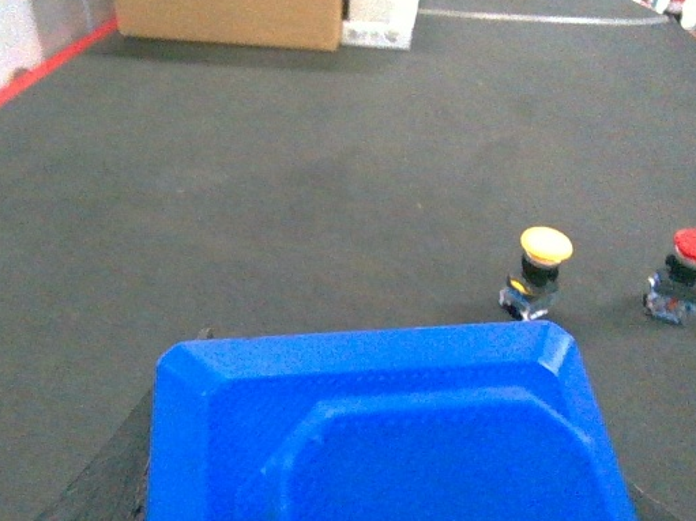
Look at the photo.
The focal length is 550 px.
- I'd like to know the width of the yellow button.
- 1.4 in.
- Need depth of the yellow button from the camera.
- 17.8 in.
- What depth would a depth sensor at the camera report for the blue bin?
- 2.3 in.
